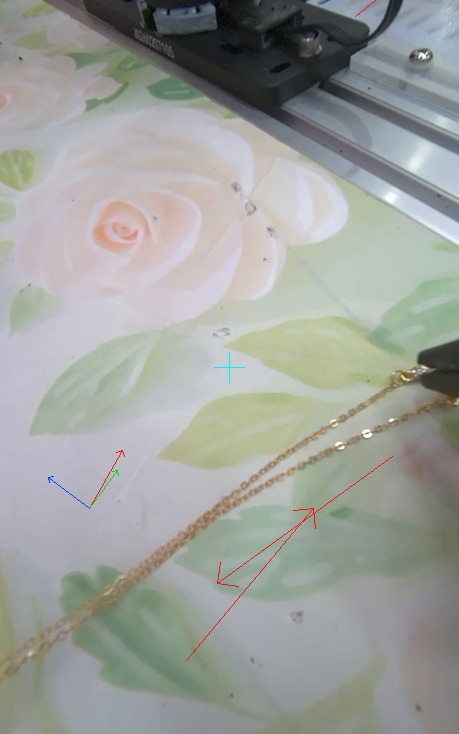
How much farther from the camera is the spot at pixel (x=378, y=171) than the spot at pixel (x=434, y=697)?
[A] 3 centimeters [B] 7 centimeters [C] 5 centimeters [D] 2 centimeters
B
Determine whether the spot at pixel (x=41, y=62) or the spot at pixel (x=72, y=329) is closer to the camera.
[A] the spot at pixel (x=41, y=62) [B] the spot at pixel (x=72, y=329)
B
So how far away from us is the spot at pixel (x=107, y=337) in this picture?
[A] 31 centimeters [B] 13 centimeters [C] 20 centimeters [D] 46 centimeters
B
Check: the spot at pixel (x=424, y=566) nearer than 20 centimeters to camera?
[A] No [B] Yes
B
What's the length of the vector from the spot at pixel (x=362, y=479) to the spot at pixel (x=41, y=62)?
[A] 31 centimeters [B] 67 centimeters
A
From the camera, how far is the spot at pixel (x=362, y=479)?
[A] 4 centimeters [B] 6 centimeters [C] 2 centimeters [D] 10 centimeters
D
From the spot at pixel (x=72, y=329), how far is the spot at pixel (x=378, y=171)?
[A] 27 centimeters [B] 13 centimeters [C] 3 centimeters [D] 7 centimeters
B
